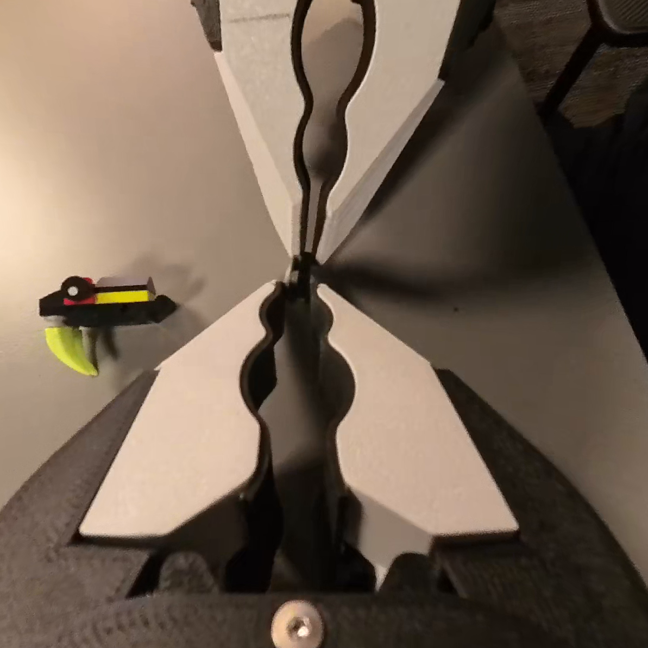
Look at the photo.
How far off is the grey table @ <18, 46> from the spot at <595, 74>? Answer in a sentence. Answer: The Euclidean distance from the spot at <595, 74> to the grey table @ <18, 46> measures 1.195 metres.
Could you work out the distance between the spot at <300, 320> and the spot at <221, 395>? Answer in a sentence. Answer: A string stretched from the spot at <300, 320> to the spot at <221, 395> would measure 0.067 metres.
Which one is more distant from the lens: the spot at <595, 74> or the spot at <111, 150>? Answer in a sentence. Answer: Comparing the spot at <595, 74> with the spot at <111, 150>, the object at greater depth is the spot at <595, 74>.
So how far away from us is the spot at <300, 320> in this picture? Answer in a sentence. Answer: The camera sees the spot at <300, 320> at a depth of 0.152 metres.
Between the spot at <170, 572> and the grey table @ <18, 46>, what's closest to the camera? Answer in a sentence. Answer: In this photo, of the spot at <170, 572> and the grey table @ <18, 46>, the one closer to the camera is the spot at <170, 572>.
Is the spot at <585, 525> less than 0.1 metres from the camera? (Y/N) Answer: Y
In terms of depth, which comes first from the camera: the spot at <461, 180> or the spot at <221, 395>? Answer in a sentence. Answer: In the comparison between the spot at <461, 180> and the spot at <221, 395>, the closer to the camera is the spot at <221, 395>.
